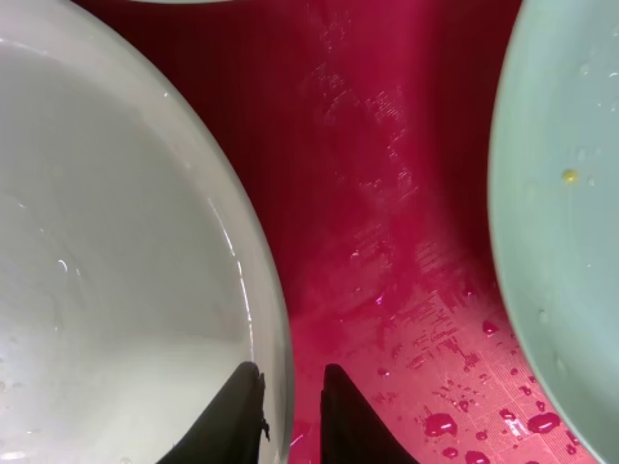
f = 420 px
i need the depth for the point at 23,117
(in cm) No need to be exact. 11cm.
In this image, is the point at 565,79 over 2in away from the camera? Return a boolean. True
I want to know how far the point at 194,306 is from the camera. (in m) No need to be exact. 0.11m.
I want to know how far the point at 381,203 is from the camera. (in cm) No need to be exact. 11cm.
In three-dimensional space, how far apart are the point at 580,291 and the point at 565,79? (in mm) 49mm.
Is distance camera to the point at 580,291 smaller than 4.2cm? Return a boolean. False
